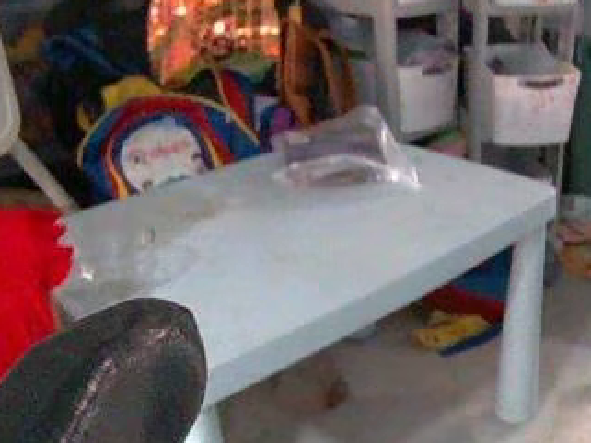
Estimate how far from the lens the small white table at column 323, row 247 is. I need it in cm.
98.1 centimetres
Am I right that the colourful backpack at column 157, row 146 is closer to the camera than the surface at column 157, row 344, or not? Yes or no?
no
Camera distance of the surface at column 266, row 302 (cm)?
86.5 centimetres
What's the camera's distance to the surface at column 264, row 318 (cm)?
83.3 centimetres
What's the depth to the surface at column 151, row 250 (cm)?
99.2 centimetres
